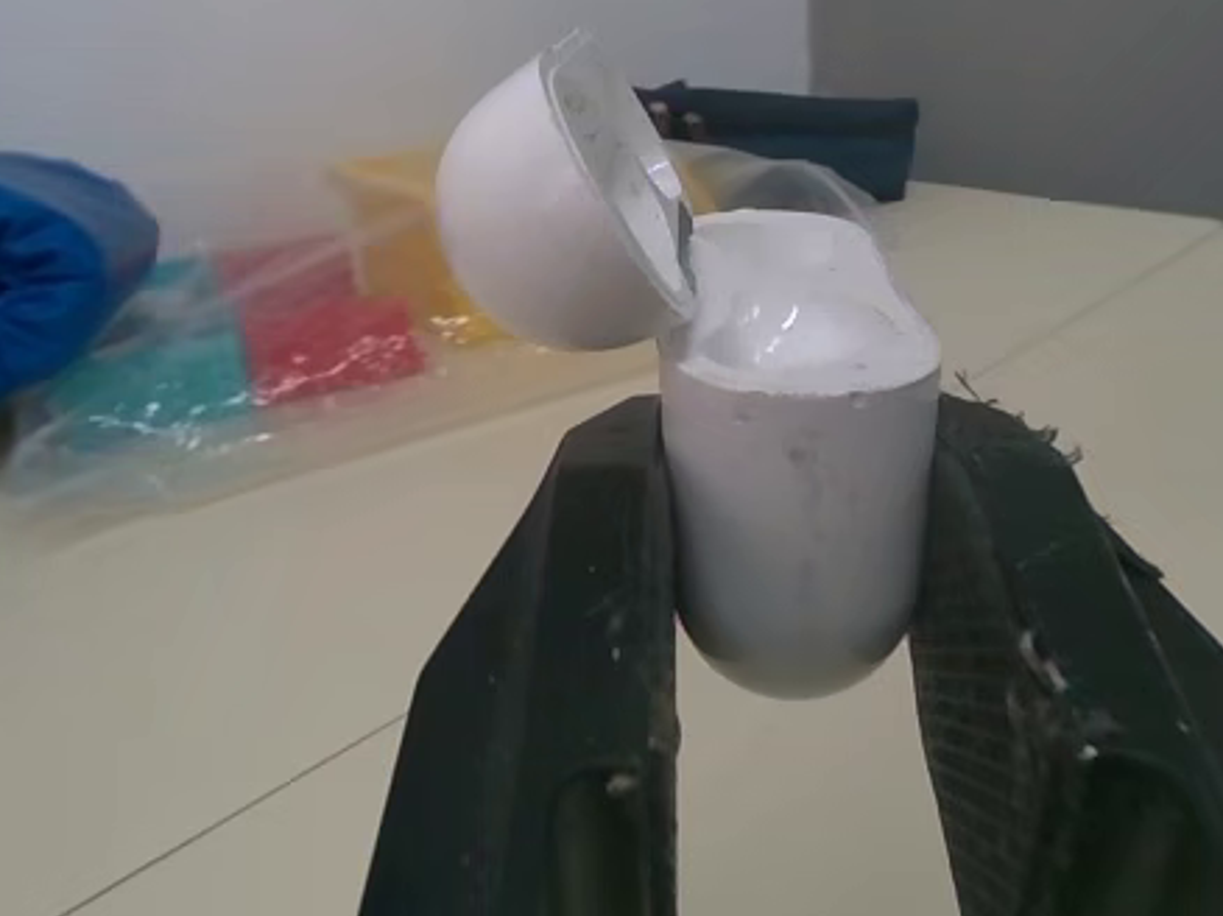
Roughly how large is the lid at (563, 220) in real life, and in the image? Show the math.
Real size ≈ 2.0 cm
Opposite edges: (497, 87), (624, 341)
Size in the image = √((624 - 497)² + (341 - 87)²) = 284 px
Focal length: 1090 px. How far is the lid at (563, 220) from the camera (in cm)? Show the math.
Distance from the camera = focal length · real size / size in the image = 1090 · 2.0 / 284 = 7.7 cm
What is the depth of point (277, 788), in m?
0.245
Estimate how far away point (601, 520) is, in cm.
7.3
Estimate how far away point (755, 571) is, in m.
0.076
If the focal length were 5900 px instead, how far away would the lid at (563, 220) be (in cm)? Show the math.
Distance from the camera = focal length · real size / size in the image = 5900 · 2.0 / 284 = 41.5 cm
